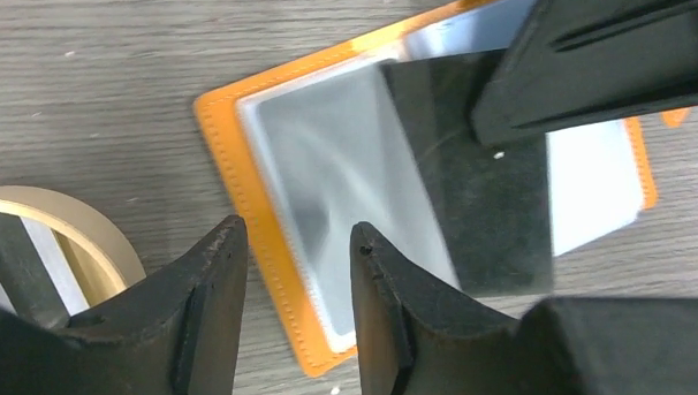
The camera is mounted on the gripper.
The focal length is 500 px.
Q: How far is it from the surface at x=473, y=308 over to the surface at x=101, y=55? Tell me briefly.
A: I get 13.0cm.
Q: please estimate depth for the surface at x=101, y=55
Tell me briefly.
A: About 14.6cm.
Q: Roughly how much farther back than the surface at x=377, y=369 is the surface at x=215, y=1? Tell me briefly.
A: 5.8cm.
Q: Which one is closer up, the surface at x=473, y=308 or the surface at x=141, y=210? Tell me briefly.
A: The nearer one is the surface at x=473, y=308.
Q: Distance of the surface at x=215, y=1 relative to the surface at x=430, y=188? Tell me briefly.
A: Just about 9.6cm.
